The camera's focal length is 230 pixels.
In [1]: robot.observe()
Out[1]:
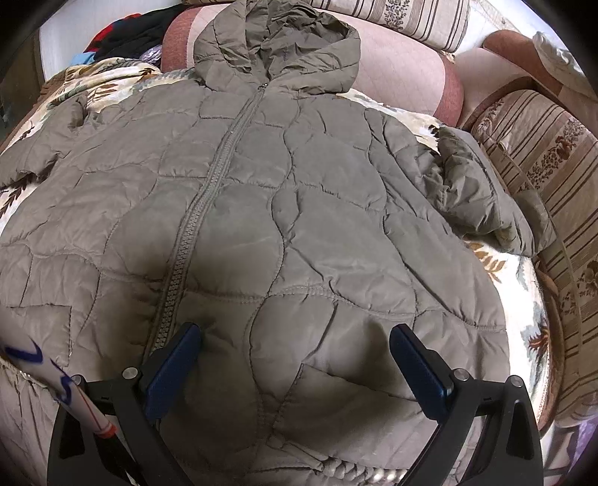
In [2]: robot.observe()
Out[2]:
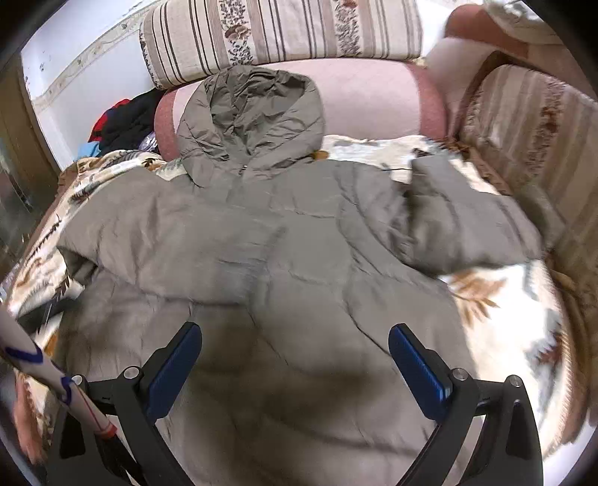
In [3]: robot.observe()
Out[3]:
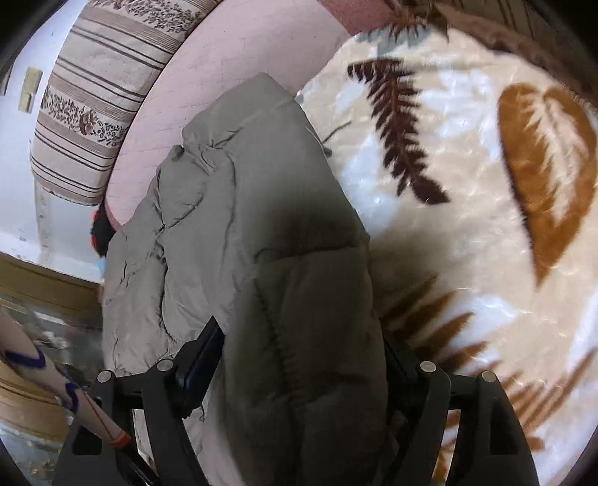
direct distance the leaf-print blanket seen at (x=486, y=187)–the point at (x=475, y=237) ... 3.3 cm.
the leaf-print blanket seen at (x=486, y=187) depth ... 9.8 cm.
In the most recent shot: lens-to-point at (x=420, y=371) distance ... 6.5 cm.
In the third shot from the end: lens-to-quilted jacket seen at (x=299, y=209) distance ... 16.8 cm.
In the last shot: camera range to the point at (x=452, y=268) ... 10.7 cm.
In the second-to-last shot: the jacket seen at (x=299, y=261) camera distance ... 25.0 cm.
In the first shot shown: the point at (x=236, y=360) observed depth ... 10.2 cm.
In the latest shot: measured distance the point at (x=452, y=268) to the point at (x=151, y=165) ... 47.7 cm.
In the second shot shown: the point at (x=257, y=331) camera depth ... 19.6 cm.
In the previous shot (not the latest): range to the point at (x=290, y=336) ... 18.8 cm.
